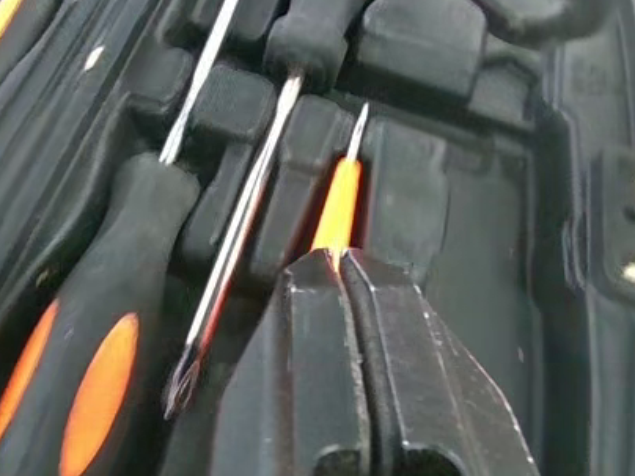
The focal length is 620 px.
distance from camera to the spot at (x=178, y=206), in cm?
13.2 cm
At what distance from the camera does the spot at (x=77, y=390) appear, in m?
0.107 m
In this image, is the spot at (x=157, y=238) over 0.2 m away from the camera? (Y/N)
N
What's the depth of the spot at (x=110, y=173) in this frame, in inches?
5.3 in
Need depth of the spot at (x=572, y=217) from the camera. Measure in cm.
15.5 cm
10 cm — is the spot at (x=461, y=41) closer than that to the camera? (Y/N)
N
